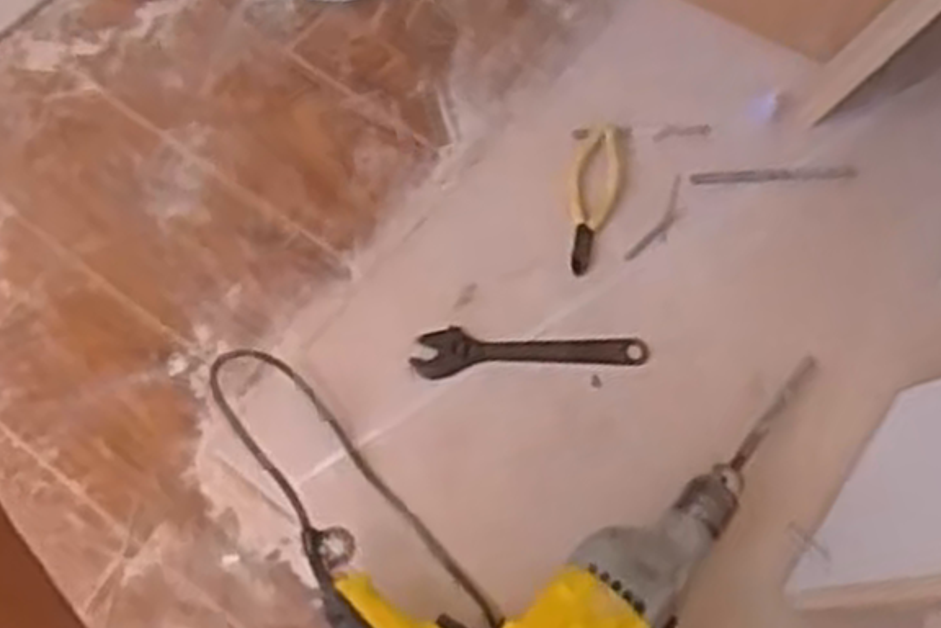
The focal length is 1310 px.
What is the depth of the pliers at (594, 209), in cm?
119.7
